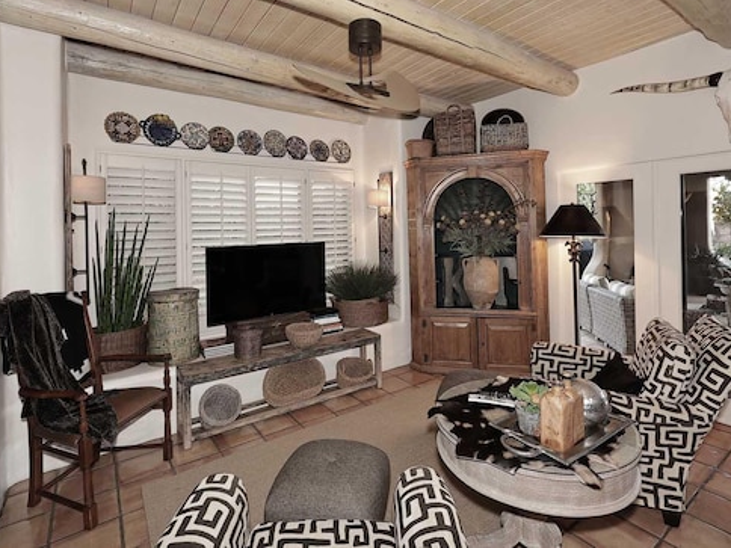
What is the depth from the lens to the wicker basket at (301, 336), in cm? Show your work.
Opposite edges: (285, 334), (322, 334)
True size across the view: about 32.4 cm
Apparent size = 322 - 285 = 37 px
Focal length: about 410 px
Depth = focal length * true size / apparent size = 410 * 32.4 / 37 = 359.0 cm
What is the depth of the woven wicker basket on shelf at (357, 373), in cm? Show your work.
Opposite edges: (336, 371), (373, 371)
True size across the view: about 36.1 cm
Apparent size = 373 - 336 = 37 px
Depth = focal length * true size / apparent size = 410 * 36.1 / 37 = 400.0 cm
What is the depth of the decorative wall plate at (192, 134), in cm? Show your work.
Opposite edges: (180, 136), (209, 136)
True size across the view: about 27.7 cm
Apparent size = 209 - 180 = 29 px
Depth = focal length * true size / apparent size = 410 * 27.7 / 29 = 391.6 cm
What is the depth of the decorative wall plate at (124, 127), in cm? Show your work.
Opposite edges: (103, 128), (141, 128)
True size across the view: about 32.3 cm
Apparent size = 141 - 103 = 38 px
Depth = focal length * true size / apparent size = 410 * 32.3 / 38 = 348.5 cm
